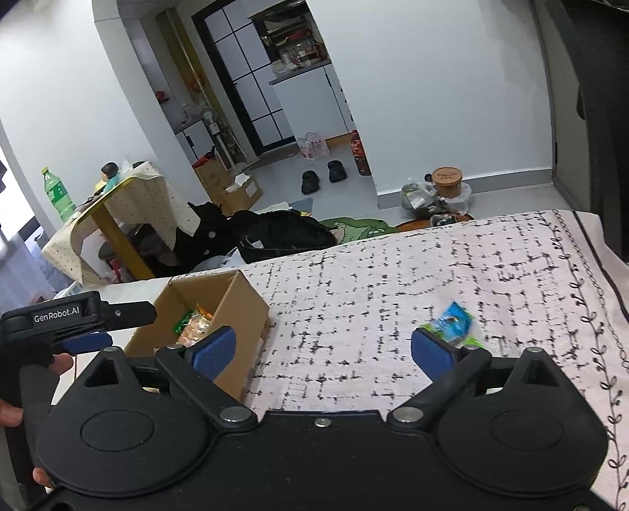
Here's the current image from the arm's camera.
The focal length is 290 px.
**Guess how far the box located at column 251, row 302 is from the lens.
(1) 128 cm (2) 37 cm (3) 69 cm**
2

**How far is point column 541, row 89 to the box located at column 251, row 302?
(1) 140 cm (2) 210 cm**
1

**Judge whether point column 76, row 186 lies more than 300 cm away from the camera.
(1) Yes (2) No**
2

